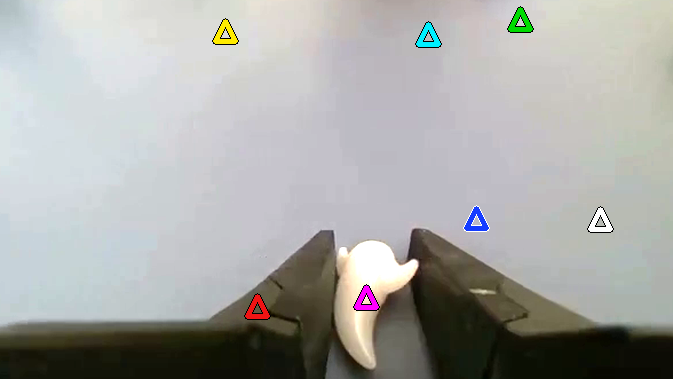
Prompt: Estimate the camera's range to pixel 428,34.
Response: 16 centimetres, roughly.

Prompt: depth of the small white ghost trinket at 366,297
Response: It's about 9 centimetres away.

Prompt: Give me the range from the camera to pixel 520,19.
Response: 16 centimetres or so.

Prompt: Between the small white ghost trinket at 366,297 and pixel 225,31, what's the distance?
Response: Looks like 16 centimetres.

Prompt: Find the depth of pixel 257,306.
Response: 6 centimetres or so.

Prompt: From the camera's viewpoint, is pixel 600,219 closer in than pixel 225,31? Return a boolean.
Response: true

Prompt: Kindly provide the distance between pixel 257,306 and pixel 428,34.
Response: The distance is about 14 centimetres.

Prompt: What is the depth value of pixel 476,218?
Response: Its depth is about 11 centimetres.

